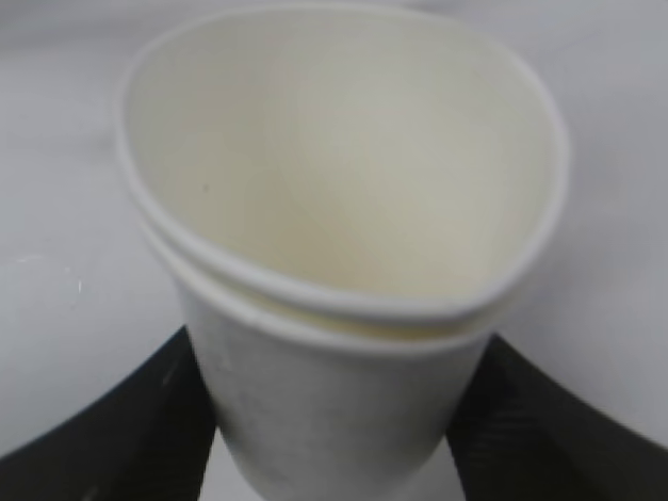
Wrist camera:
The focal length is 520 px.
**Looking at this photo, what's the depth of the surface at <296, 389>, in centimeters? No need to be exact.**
8 centimetres

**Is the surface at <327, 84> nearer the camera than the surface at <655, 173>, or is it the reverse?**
The surface at <327, 84>

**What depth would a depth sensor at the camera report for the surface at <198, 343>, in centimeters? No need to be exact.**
10 centimetres

